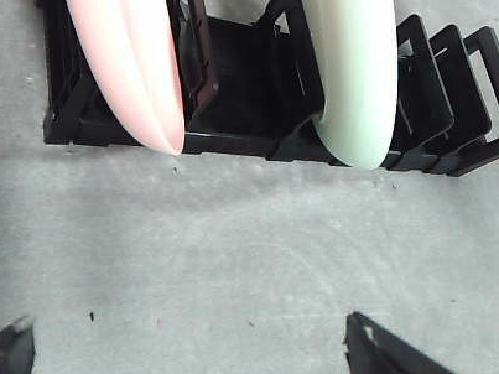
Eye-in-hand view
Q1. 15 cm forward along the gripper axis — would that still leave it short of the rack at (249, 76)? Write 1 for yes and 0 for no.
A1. 1

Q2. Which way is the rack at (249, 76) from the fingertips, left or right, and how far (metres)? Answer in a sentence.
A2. The side offset from the fingertips to the rack at (249, 76) works out to 0.045 m right.

